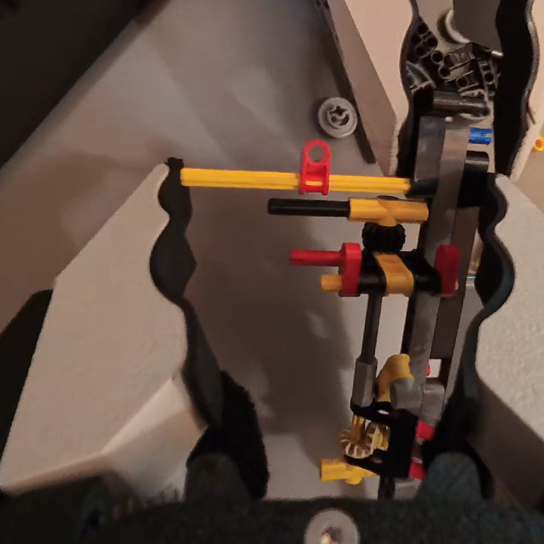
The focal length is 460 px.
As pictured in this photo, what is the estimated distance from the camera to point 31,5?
169 millimetres

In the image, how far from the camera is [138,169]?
19.5 cm

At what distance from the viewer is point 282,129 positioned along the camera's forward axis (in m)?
0.20

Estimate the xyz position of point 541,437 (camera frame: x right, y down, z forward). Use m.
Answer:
(0.037, 0.022, 0.061)

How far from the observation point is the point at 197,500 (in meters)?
0.06

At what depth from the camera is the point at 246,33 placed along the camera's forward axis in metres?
0.20

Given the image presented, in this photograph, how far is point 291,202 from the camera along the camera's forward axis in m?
0.13

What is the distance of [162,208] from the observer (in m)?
0.12

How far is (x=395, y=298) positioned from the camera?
21.0 cm

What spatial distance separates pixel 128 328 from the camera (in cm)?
8.6

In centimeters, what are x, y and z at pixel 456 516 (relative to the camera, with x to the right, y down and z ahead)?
(2.1, 2.7, 5.2)
